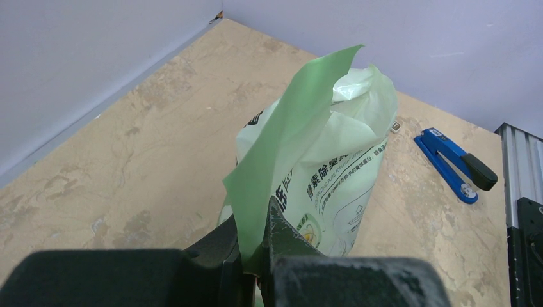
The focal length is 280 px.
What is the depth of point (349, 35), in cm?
62.5
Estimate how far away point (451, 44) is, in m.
0.549
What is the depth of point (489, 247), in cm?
43.7
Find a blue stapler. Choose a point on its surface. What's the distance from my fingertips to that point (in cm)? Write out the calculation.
Where the fingertips would meet: at (261, 202), depth ~ 14.8 cm
Blue stapler: at (436, 145), depth ~ 50.9 cm
Forward = object depth - fingertip depth = 50.9 - 14.8 = 36.1 cm
Right of the fingertips ~ 30.7 cm
Down from the fingertips ~ -4.5 cm
Distance = sqrt(forward**2 + right**2 + down**2) = sqrt(36.1**2 + 30.7**2 + (-4.5)**2) = 47.6 cm
